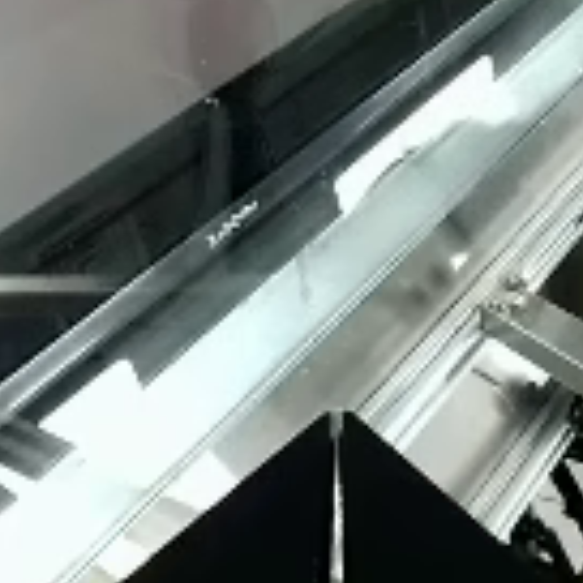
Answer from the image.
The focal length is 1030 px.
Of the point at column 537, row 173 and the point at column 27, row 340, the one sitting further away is the point at column 537, row 173.
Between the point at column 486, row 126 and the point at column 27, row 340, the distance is 10.8 inches.
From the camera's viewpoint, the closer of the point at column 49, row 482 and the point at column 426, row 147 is the point at column 49, row 482.
